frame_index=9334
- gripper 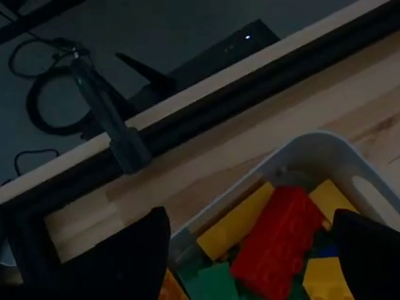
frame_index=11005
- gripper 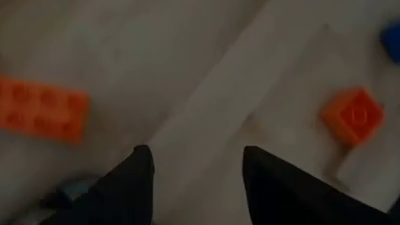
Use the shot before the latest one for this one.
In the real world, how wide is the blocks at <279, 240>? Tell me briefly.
The estimated width of the blocks at <279, 240> is 36 mm.

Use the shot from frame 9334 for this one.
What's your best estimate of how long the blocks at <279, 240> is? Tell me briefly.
Physically, the blocks at <279, 240> is about 67 mm in length.

